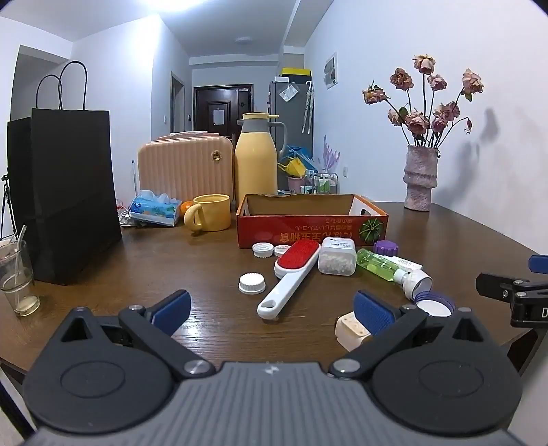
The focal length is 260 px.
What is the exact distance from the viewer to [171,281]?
0.403 m

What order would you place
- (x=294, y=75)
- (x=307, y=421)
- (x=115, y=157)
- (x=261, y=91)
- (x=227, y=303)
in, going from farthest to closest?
(x=261, y=91) > (x=294, y=75) > (x=115, y=157) > (x=227, y=303) > (x=307, y=421)

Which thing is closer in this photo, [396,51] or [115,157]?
[396,51]

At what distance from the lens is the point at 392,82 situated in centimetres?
65.3

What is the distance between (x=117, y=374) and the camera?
0.047 m

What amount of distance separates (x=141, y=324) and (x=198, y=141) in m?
0.722

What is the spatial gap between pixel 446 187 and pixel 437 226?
14.96 inches

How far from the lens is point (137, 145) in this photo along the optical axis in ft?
8.466

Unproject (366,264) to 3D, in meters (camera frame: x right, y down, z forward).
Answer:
(0.166, 0.063, 0.430)

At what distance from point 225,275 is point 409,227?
53.8cm

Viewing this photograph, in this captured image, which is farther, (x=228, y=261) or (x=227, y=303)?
(x=228, y=261)

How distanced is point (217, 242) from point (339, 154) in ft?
6.648

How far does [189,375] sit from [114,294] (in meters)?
0.387

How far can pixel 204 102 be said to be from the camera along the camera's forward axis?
14.719 feet

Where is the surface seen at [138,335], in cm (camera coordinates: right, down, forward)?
(-4.3, 3.4, 6.8)

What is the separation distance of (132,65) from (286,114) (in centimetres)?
208.2

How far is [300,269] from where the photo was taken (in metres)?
0.398

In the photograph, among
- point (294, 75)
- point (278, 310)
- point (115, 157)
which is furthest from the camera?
point (294, 75)

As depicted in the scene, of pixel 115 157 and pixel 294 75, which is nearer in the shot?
pixel 115 157

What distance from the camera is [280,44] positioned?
350.8cm

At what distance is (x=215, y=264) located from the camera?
46.5 cm

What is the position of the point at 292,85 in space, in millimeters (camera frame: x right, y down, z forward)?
(254, -1872, 2969)

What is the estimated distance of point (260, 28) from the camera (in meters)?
2.938
